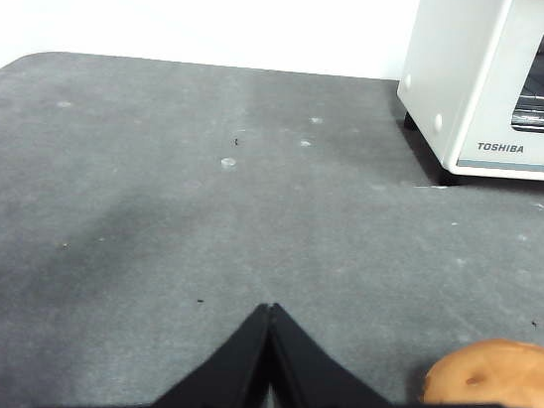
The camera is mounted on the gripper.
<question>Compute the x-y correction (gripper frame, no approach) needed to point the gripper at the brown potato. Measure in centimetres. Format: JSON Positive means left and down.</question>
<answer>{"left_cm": -10.7, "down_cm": 5.7}</answer>
